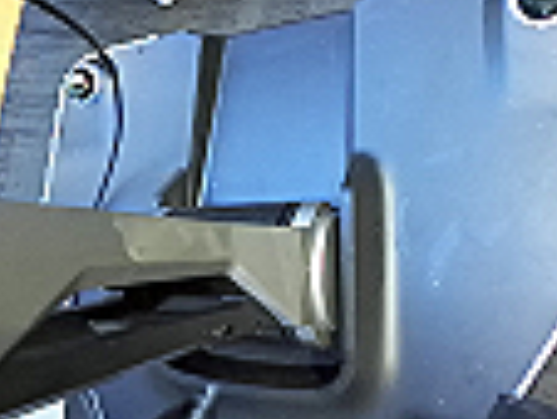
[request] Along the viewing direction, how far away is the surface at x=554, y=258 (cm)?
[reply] 35.6 centimetres, roughly.
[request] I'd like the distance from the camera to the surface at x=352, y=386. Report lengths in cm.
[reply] Somewhere near 38.6 centimetres.
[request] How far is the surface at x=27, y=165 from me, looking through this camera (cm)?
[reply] I'd say 97.6 centimetres.
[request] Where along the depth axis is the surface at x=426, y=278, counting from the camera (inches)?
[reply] Estimated at 15.3 inches.
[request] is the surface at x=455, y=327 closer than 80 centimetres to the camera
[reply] yes
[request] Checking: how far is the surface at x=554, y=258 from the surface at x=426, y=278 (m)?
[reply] Estimated: 0.103 metres.
